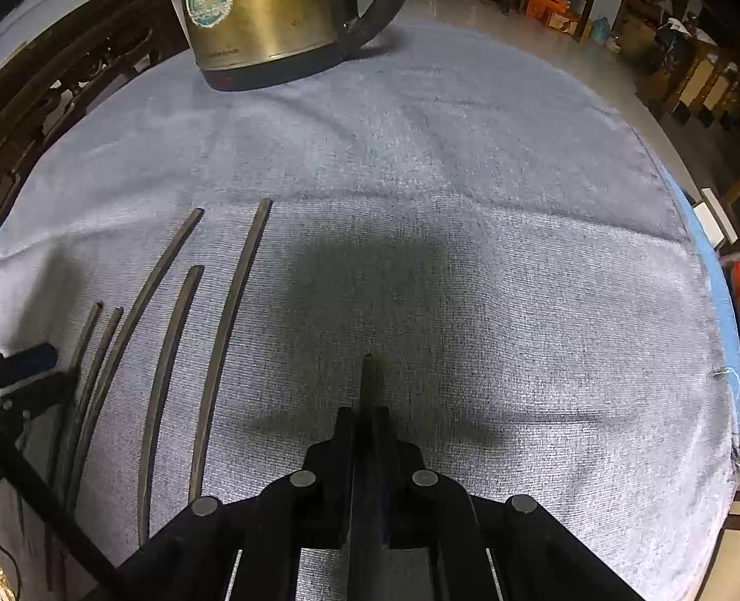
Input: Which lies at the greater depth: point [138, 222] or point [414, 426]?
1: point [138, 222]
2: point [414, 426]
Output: 1: point [138, 222]
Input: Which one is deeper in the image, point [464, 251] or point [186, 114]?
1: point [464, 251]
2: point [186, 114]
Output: 2: point [186, 114]
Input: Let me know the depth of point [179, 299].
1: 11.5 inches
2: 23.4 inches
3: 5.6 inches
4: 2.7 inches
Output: 3: 5.6 inches
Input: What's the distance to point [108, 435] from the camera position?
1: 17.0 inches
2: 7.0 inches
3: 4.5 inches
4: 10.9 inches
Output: 3: 4.5 inches
